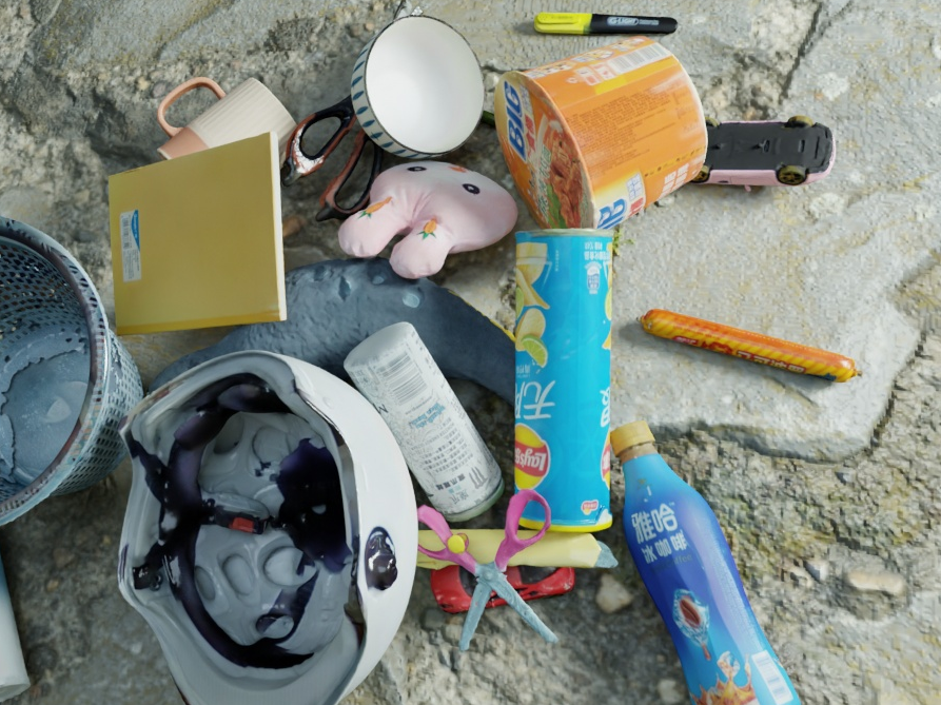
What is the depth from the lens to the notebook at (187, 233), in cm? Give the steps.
Edges: (197, 152), (197, 329)
True size across the view ≈ 14.5 cm
Size in pixels = 329 − 152 = 177 px
Focal length ≈ 970 px
Depth = focal length × true size ÷ size in pixels = 970 × 14.5 ÷ 177 = 79.5 cm
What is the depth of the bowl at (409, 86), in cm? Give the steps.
Edges: (417, 15), (417, 158)
True size across the view ≈ 12.3 cm
Size in pixels = 158 − 15 = 143 px
Depth = focal length × true size ÷ size in pixels = 970 × 12.3 ÷ 143 = 83.4 cm
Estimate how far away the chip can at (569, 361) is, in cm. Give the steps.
Edges: (564, 229), (562, 531)
True size across the view ≈ 21.7 cm
Size in pixels = √((564 − 562)² + (531 − 229)²) = 302 px
Depth = focal length × true size ÷ size in pixels = 970 × 21.7 ÷ 302 = 69.7 cm
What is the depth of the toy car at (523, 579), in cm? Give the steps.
Edges: (432, 592), (575, 576)
True size across the view ≈ 10.7 cm
Size in pixels = √((575 − 432)² + (592 − 576)²) = 144 px
Depth = focal length × true size ÷ size in pixels = 970 × 10.7 ÷ 144 = 72.1 cm
